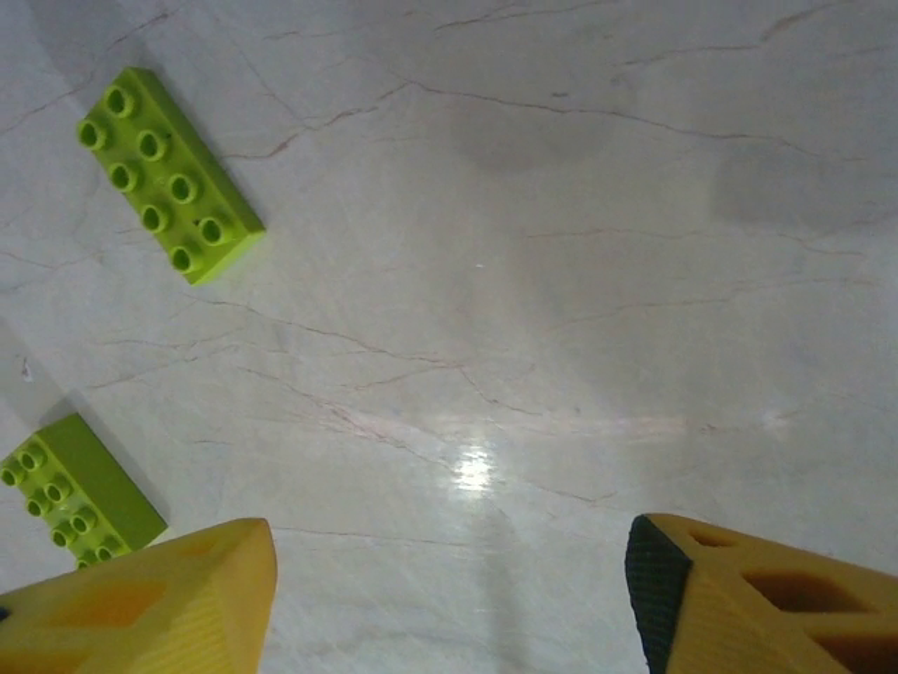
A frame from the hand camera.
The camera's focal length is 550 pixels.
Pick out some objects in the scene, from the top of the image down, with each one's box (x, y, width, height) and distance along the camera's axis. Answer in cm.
green toy brick: [77, 67, 188, 217]; 17.2 cm
green toy brick: [0, 414, 167, 153]; 21.8 cm

